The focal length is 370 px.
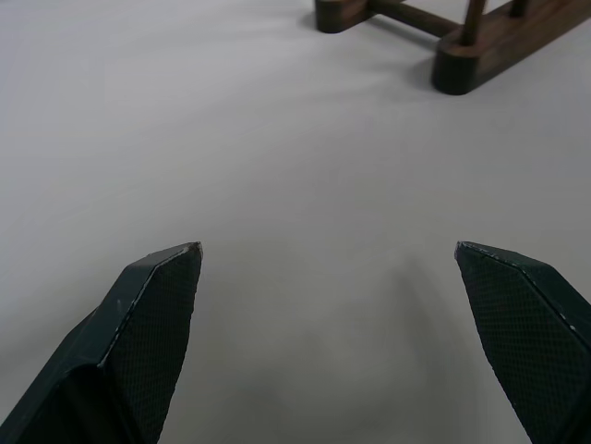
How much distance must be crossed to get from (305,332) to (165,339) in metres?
0.051

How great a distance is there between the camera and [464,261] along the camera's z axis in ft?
0.324

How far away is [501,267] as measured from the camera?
8.0cm

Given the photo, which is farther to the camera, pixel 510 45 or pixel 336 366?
pixel 510 45

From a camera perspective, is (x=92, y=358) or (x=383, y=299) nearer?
(x=92, y=358)

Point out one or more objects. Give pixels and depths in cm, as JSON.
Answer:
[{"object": "rack", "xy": [480, 46], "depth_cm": 18.5}]

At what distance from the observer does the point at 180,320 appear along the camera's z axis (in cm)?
8.4

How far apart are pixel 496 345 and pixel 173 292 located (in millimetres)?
74

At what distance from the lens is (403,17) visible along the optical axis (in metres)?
0.222

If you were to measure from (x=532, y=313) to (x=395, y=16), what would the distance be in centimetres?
21.6

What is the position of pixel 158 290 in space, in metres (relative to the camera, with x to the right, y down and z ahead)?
(-0.028, 0.014, 0.073)

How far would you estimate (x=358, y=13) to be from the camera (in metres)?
0.239

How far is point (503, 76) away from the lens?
8.14 inches

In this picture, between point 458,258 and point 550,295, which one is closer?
point 550,295

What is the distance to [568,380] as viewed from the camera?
6.0cm

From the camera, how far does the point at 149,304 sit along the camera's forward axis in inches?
2.70

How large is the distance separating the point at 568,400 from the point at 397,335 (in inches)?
2.10

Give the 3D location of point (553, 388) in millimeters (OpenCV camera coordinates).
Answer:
(46, 29, 63)
